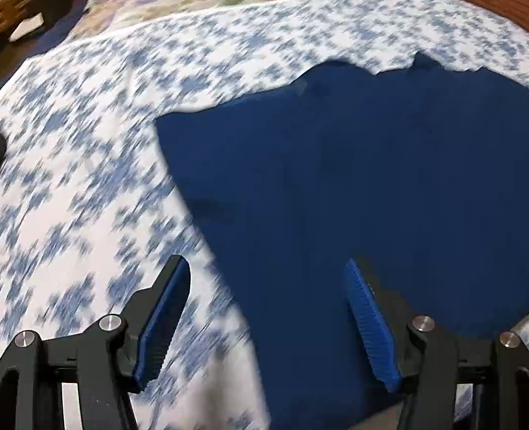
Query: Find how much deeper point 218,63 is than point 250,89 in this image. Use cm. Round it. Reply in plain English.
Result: Relative to the camera, point 218,63 is deeper than point 250,89 by 7 centimetres.
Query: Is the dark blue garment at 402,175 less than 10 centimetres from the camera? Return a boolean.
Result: False
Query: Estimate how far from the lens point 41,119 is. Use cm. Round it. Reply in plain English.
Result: The distance between the camera and point 41,119 comes out to 39 centimetres.
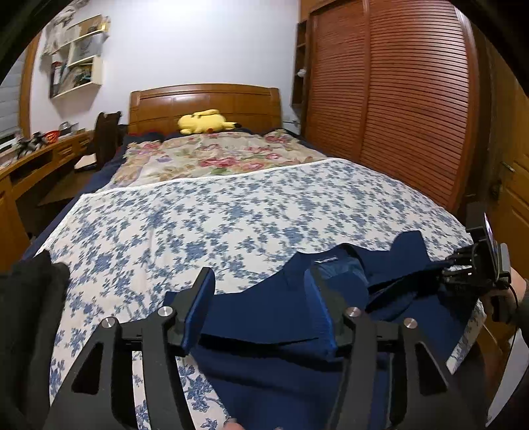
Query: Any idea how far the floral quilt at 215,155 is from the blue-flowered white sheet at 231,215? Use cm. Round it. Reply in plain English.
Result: The estimated distance from the blue-flowered white sheet at 231,215 to the floral quilt at 215,155 is 74 centimetres.
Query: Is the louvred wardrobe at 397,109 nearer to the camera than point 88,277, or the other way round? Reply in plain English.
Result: Between point 88,277 and the louvred wardrobe at 397,109, the one that comes first in depth is point 88,277.
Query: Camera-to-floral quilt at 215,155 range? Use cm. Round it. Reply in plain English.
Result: In this image, the depth of the floral quilt at 215,155 is roughly 115 centimetres.
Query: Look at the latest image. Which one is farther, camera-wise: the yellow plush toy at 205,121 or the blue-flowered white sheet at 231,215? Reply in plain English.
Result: Of the yellow plush toy at 205,121 and the blue-flowered white sheet at 231,215, the camera is farther from the yellow plush toy.
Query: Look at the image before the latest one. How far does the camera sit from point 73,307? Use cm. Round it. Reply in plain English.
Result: Point 73,307 has a depth from the camera of 18 centimetres.
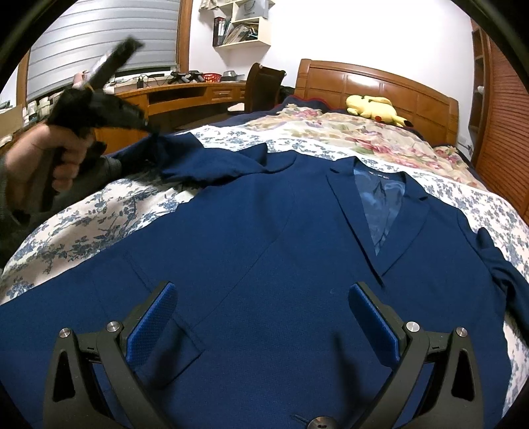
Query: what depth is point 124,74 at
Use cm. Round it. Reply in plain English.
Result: Point 124,74 is at a depth of 104 centimetres.
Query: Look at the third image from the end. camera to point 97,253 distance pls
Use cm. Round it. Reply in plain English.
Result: Point 97,253 lies at roughly 22 centimetres from the camera.
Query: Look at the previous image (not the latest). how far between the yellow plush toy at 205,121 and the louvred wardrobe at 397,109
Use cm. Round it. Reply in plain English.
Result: A string stretched from the yellow plush toy at 205,121 to the louvred wardrobe at 397,109 would measure 144 centimetres.
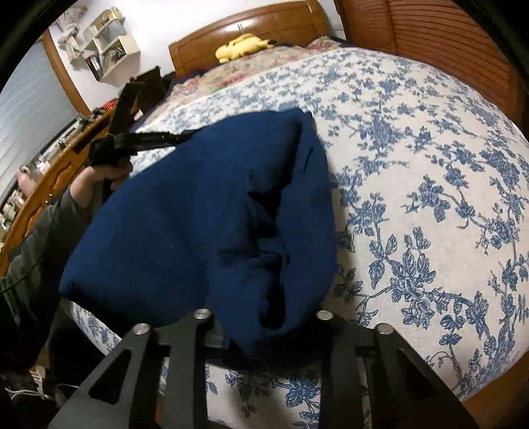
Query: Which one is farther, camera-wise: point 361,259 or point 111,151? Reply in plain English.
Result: Between point 361,259 and point 111,151, the greater distance from the camera belongs to point 111,151.
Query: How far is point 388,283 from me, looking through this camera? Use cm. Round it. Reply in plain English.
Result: The range from the camera to point 388,283 is 13 centimetres.
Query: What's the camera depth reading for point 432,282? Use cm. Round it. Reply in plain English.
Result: The distance between the camera and point 432,282 comes out to 12 centimetres.
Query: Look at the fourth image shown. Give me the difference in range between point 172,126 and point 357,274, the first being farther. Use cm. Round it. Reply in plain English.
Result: Behind point 357,274, at a greater camera distance, sits point 172,126, by 53 centimetres.
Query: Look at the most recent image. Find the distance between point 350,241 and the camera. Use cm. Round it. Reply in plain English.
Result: Measured from the camera, point 350,241 is 17 centimetres away.
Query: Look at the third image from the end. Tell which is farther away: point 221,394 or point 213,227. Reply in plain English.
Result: For point 221,394 versus point 213,227, the deeper object is point 213,227.
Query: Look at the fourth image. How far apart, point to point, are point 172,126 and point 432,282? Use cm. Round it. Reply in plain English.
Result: Point 172,126 and point 432,282 sit about 86 centimetres from each other.
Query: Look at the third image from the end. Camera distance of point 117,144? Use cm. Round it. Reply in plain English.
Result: The distance from the camera to point 117,144 is 124 centimetres.
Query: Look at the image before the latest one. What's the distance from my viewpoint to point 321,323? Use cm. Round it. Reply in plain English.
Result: The camera is separated from point 321,323 by 15 centimetres.
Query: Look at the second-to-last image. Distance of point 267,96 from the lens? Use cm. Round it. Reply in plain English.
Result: Point 267,96 appears at a camera distance of 125 centimetres.
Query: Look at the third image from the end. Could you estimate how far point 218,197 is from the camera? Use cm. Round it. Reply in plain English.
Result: The distance between the camera and point 218,197 comes out to 65 centimetres.
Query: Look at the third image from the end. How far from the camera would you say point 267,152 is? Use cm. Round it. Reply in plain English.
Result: Point 267,152 appears at a camera distance of 123 centimetres.
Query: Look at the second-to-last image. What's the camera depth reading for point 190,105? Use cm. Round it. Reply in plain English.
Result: The camera sees point 190,105 at a depth of 124 centimetres.
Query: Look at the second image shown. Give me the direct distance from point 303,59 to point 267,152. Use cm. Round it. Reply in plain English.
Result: Point 303,59 and point 267,152 are 139 centimetres apart.
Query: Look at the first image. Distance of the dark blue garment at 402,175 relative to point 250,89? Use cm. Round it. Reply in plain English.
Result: Between point 250,89 and the dark blue garment at 402,175, the distance is 24 centimetres.
